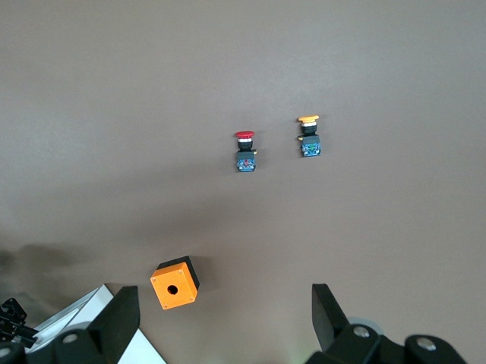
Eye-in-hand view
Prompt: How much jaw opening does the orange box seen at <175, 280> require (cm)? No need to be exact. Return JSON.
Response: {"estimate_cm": 9}

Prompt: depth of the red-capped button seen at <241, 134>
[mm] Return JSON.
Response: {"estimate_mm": 571}

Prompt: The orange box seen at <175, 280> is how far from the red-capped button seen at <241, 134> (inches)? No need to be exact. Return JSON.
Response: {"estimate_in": 13}

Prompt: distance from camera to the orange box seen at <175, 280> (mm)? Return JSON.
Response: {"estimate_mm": 596}

